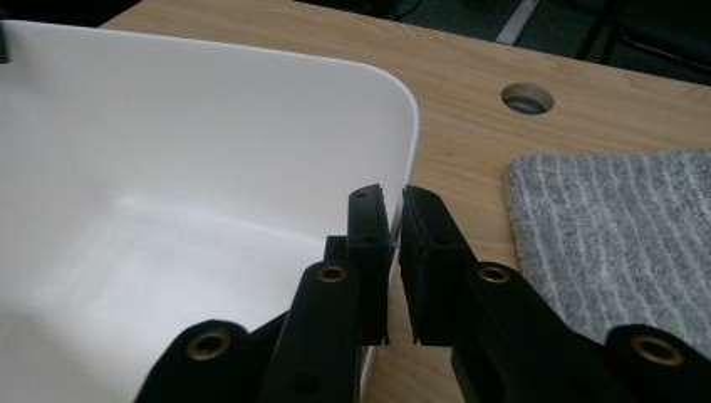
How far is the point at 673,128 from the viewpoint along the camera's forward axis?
323mm

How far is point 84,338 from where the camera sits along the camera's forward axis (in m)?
0.220

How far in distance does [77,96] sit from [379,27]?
34.1cm

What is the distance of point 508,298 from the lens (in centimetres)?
6.3

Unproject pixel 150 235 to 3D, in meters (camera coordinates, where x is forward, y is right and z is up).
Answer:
(0.256, -0.145, -0.025)

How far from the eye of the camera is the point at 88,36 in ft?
0.624

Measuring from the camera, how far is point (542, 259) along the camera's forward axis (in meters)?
0.233

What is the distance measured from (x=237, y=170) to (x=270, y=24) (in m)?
0.323

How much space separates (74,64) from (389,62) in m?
0.291

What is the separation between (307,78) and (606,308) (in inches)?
8.40

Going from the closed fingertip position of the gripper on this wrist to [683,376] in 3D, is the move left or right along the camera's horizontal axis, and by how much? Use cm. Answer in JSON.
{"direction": "right", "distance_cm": 3.6}

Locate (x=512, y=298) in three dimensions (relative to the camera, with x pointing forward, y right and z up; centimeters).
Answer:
(6.3, 2.7, -1.7)

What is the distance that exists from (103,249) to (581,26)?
1831 mm

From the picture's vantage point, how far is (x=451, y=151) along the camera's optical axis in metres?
0.322

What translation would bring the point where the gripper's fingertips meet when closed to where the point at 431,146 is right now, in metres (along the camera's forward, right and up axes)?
(0.214, 0.060, 0.055)

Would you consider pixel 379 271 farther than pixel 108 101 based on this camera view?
No

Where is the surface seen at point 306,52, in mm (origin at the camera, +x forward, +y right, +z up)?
(429, -58, 174)

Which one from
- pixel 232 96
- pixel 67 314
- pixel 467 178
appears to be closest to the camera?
pixel 232 96

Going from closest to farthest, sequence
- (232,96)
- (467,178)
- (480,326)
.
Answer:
(480,326) → (232,96) → (467,178)

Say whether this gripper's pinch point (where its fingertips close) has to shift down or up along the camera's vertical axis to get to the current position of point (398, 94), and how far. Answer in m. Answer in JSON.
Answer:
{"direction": "up", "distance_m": 0.050}

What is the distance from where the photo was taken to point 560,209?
0.832 feet

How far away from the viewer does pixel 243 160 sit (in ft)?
0.726

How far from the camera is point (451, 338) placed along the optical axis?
0.079m

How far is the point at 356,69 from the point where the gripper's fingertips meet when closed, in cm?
8.1

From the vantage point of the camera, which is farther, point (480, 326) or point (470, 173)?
point (470, 173)

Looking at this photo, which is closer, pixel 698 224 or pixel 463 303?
pixel 463 303

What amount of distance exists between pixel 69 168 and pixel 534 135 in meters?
0.366
